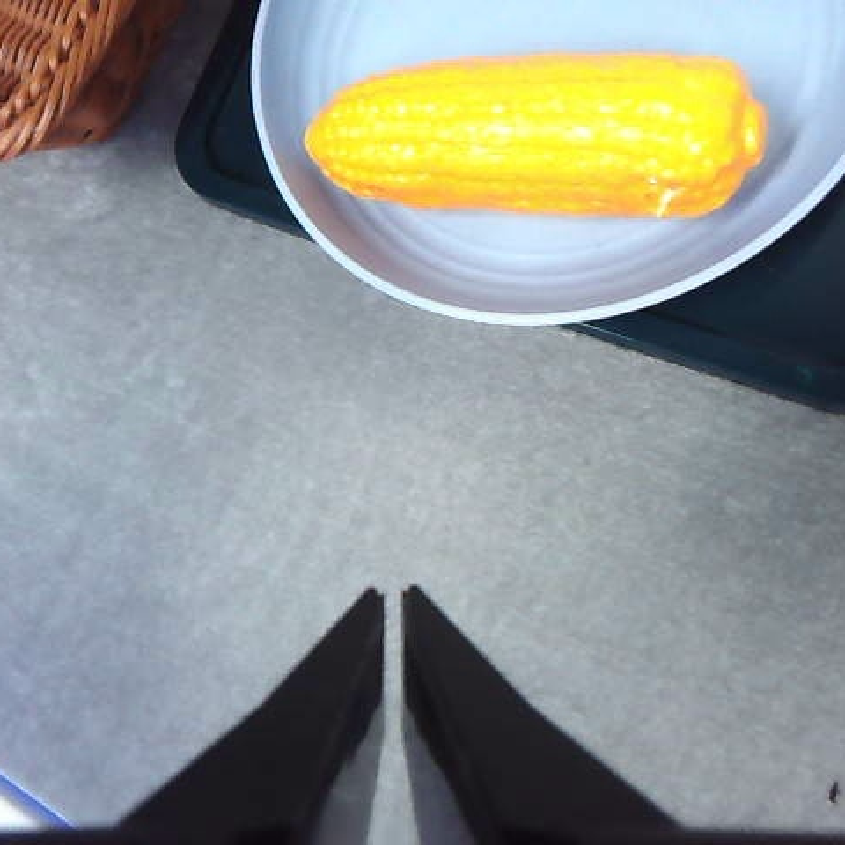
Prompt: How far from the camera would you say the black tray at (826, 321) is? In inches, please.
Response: The depth is 9 in.

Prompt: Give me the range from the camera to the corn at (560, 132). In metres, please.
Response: Looks like 0.22 m.

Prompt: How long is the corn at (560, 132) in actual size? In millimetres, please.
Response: It's 133 mm long.

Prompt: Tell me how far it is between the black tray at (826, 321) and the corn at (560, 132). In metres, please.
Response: My estimate is 0.09 m.

